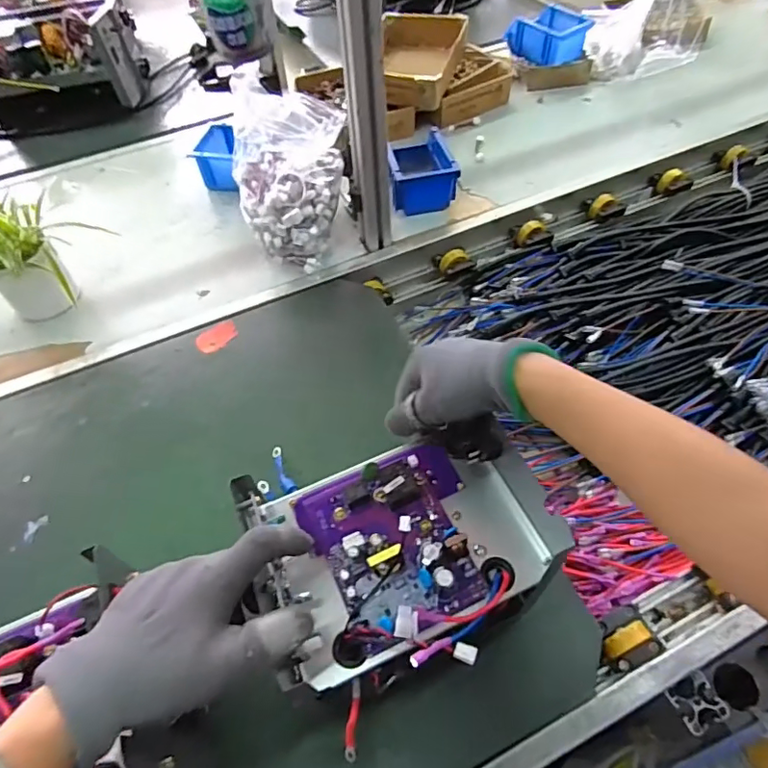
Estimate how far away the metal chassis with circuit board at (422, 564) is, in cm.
41.6
